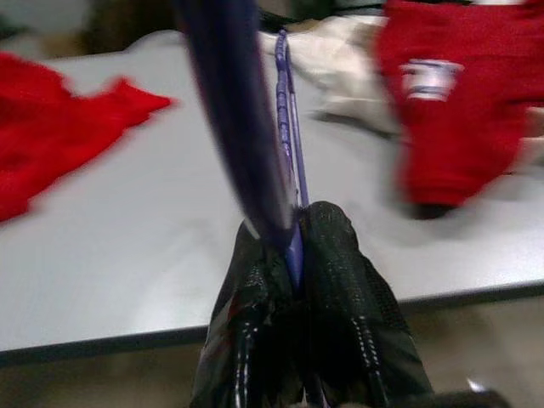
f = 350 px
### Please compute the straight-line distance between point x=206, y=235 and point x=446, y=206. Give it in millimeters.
175 millimeters

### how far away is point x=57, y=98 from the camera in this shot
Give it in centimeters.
40.0 centimeters

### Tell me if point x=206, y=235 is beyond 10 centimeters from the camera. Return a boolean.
True

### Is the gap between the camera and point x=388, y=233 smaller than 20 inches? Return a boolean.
True

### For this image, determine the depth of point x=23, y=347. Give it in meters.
0.192 meters

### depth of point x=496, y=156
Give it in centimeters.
22.4 centimeters

